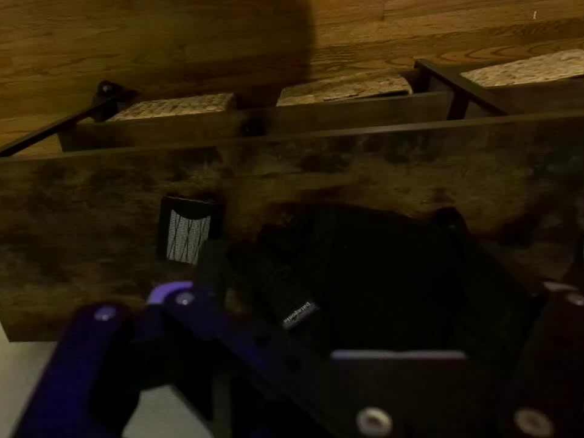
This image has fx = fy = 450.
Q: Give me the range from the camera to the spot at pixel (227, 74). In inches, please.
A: Looks like 53 in.
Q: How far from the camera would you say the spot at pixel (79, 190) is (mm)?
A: Looks like 675 mm.
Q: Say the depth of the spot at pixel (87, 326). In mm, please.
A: Looks like 100 mm.
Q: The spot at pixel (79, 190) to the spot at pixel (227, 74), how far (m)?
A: They're about 0.78 m apart.
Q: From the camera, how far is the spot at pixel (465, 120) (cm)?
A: Estimated at 63 cm.
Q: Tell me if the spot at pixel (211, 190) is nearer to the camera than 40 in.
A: yes
